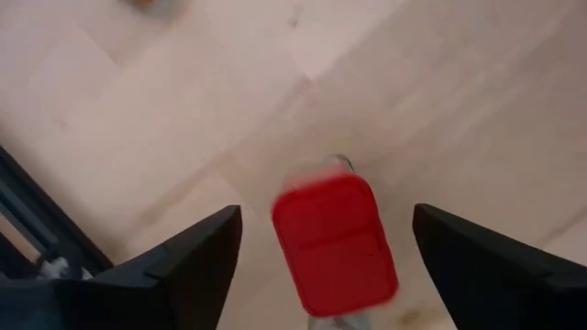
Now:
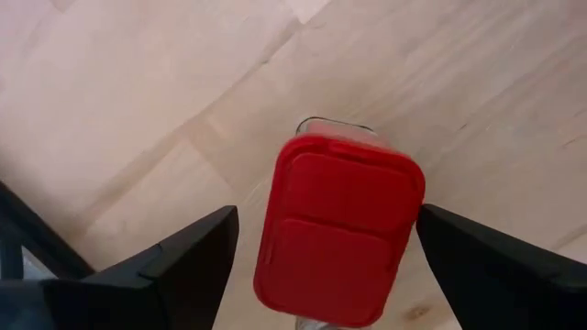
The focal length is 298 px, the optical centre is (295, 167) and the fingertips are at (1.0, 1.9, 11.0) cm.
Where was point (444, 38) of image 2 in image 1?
[422, 91]
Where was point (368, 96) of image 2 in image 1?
[365, 134]
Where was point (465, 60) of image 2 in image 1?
[439, 106]
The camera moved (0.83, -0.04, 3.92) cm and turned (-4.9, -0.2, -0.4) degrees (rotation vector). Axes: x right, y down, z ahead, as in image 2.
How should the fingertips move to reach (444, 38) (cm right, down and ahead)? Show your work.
In image 1: (422, 91)
Lens distortion: small
With the camera's turn undone = (422, 91) rotated by (4.9, 0.2, 0.4) degrees = (427, 64)
Parallax in y = 64 - 38 = 26 px
Pixels from centre = 64 - 167 = -103 px
Depth = (focal length * move down - pixels from centre * move ahead) / parallax = (298 * (-0.04) - (-103) * 3.92) / 26 = (-11.92 - (-403.76)) / 26 = 391.84 / 26 = 15.1 cm
Right of the camera = (x - centre x) * depth / focal length = (444 - 295) * 15.1 / 298 = 7.6 cm
Down from the camera = (y - centre y) * depth / focal length = (38 - 167) * 15.1 / 298 = -6.5 cm
Offset = (right, down, depth) - fingertips = (7.6, -6.5, 15.1) - (1.0, 1.9, 11.0) = (6.6, -8.4, 4.1) cm
If I closed now, would that point be between the fingertips? no
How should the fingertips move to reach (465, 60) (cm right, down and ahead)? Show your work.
In image 1: (439, 106)
Lens distortion: small
With the camera's turn undone = (439, 106) rotated by (4.9, 0.2, 0.4) degrees = (444, 80)
Parallax in x = 444 - 465 = -21 px
Pixels from centre = 444 - 295 = 149 px
Depth = (focal length * move right - pixels from centre * move ahead) / parallax = (298 * 0.83 - 149 * 3.92) / (-21) = (247.34 - 584.08) / (-21) = -336.74 / (-21) = 16.0 cm
Right of the camera: about 9.2 cm
Down from the camera: about -5.9 cm
Offset = (right, down, depth) - fingertips = (9.2, -5.9, 16.0) - (1.0, 1.9, 11.0) = (8.2, -7.8, 5.0) cm
If I closed now, would that point be between the fingertips? no
